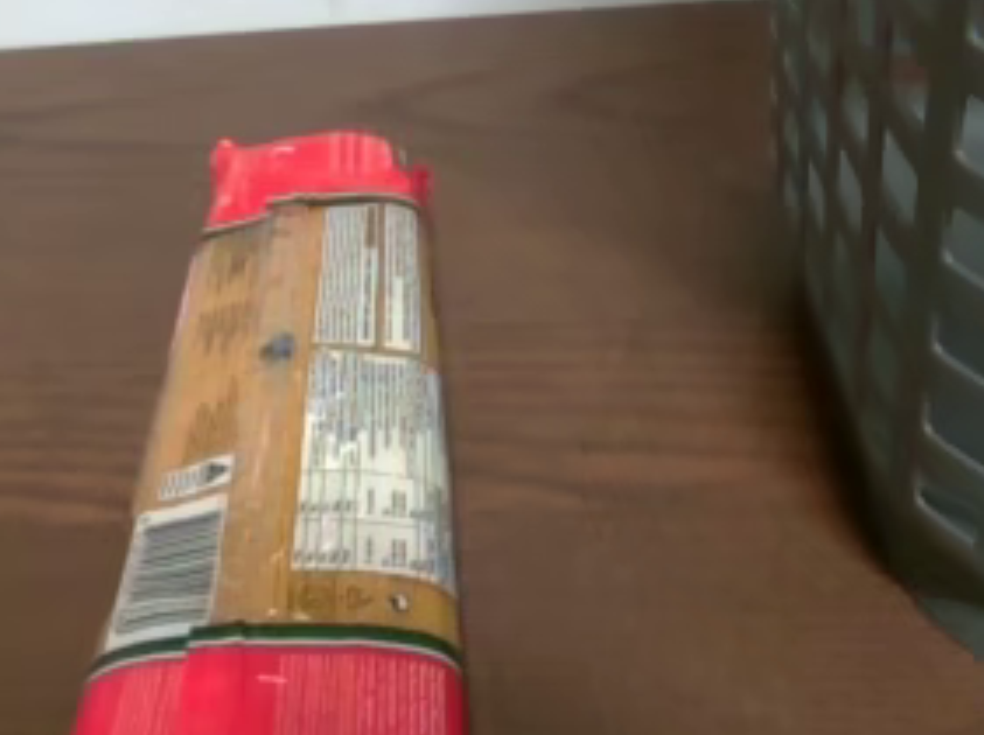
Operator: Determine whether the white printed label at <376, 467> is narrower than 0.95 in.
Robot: No
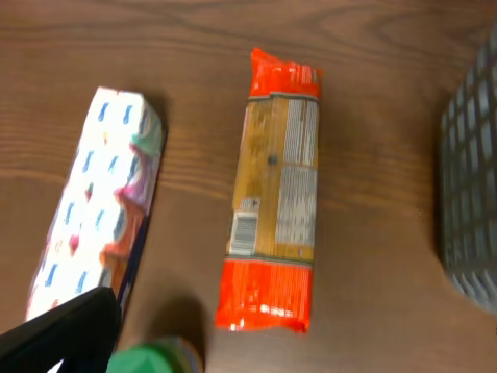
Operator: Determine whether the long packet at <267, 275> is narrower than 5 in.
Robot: Yes
